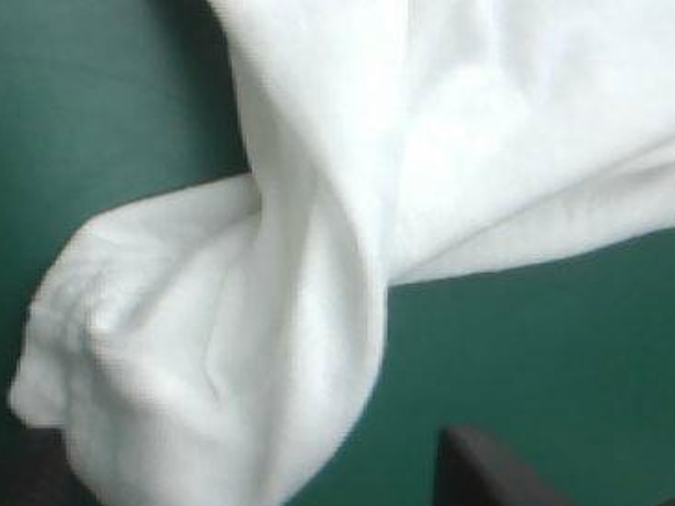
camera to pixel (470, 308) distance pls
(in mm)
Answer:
186 millimeters
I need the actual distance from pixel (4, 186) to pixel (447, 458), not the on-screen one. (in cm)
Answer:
8.6 centimeters
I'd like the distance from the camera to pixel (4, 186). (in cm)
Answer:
14.9 centimeters
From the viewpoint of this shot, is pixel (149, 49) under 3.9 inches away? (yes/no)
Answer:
no
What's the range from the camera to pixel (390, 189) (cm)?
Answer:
16.2 centimeters
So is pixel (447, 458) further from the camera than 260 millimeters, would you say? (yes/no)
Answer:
no
